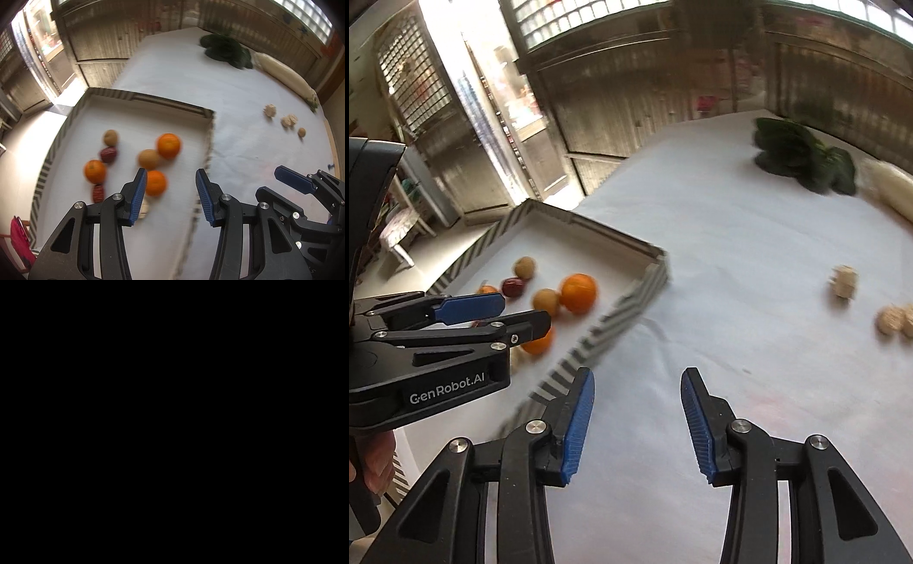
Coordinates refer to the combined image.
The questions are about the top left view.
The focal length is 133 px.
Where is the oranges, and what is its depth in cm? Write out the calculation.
Position in the image: (168, 145)
Edges: (161, 156), (175, 134)
Size in pixels = sqrt((175 - 161)^2 + (156 - 134)^2) = 26 px
True size: about 3.3 cm
Distance from the camera = focal length * true size / size in pixels = 133 * 3.3 / 26 = 16.9 cm
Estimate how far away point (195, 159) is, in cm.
18.3
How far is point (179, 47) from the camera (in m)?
0.334
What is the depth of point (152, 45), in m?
0.337
